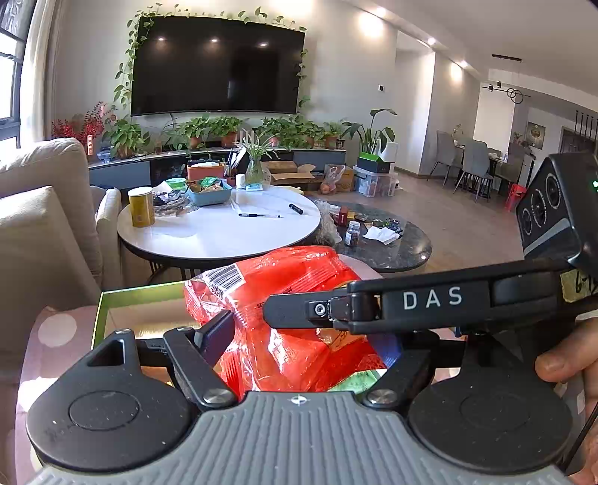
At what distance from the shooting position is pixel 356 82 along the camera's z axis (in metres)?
2.801

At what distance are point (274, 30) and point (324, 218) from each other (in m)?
2.229

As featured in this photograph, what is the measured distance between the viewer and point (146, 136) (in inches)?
76.61

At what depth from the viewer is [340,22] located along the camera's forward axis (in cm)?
231.9

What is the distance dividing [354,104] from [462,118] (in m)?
2.654

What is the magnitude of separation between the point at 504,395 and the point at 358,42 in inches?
139.97

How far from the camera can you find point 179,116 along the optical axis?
6.797 ft

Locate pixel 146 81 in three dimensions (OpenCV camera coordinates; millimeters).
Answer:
(-1257, -1398, 1749)

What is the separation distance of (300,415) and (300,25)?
10.209 ft

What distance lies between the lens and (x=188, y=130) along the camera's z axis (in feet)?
6.711

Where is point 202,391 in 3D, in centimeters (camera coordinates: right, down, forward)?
(-2.5, 3.6, 6.2)

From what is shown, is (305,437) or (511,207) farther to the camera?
(511,207)

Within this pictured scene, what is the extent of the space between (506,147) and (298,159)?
13.779 feet

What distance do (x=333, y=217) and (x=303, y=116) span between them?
200.5cm

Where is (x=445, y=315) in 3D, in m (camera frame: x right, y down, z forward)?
(0.045, 0.020, 0.077)

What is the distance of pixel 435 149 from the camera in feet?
13.126

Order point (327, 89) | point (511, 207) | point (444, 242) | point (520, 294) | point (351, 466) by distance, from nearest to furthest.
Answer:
point (351, 466), point (520, 294), point (444, 242), point (327, 89), point (511, 207)

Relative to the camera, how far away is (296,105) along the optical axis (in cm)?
257.1

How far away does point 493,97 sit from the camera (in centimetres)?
377.7

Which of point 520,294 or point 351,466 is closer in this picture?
point 351,466

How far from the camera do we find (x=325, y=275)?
6.38 inches

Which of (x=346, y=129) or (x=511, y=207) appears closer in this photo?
(x=346, y=129)

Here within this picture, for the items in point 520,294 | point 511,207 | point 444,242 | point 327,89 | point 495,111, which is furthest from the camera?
point 495,111
